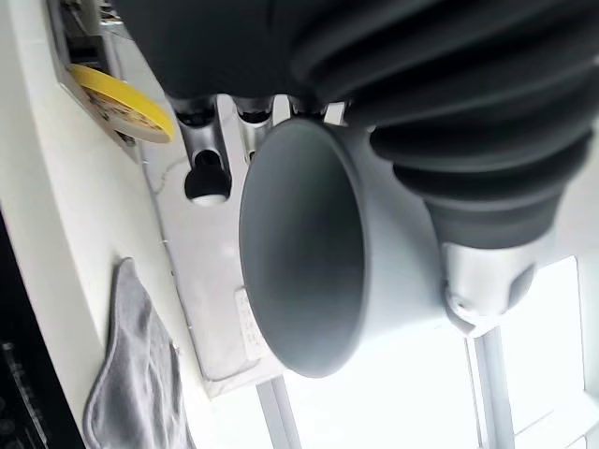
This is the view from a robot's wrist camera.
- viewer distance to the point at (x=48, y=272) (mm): 201
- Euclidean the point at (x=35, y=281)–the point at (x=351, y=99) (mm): 238
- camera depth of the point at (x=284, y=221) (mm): 135
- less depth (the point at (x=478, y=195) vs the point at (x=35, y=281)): point at (x=478, y=195)
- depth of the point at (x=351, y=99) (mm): 66
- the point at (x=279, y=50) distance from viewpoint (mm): 62
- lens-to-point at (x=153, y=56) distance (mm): 72
